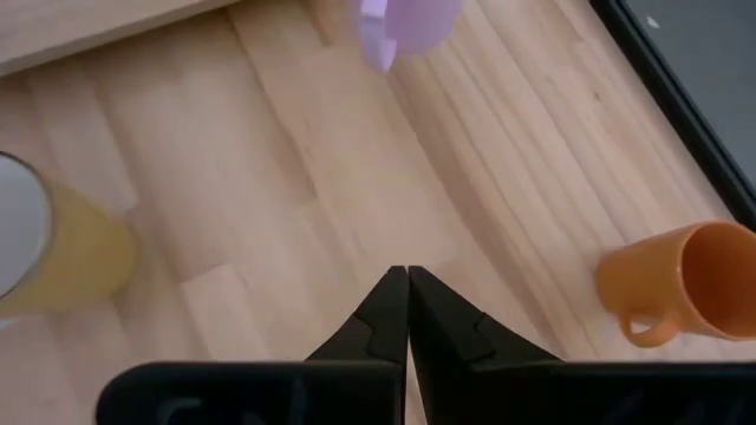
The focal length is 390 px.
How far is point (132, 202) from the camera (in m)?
0.324
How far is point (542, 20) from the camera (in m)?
0.434
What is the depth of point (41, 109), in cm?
33.1
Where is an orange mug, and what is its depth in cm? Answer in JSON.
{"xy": [678, 283], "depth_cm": 27.4}
